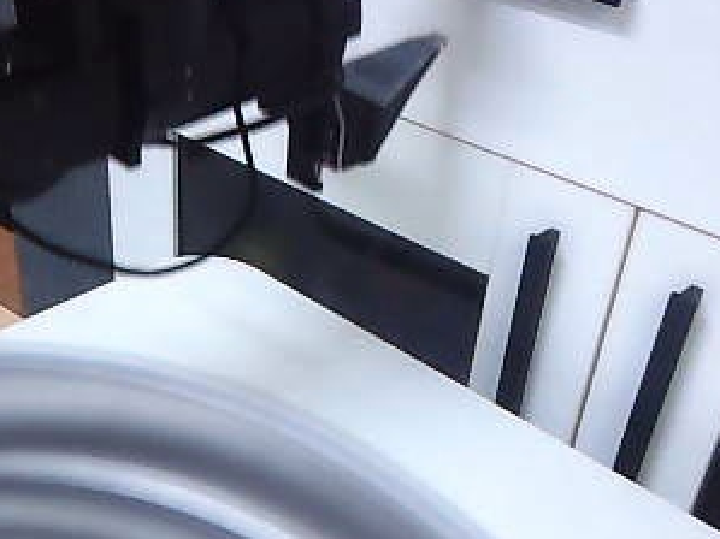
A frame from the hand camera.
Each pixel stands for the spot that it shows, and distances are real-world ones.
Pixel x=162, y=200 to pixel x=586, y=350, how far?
~33.1 centimeters
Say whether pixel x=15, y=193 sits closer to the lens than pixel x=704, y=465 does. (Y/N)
Y
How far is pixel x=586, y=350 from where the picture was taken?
~60.2 centimeters
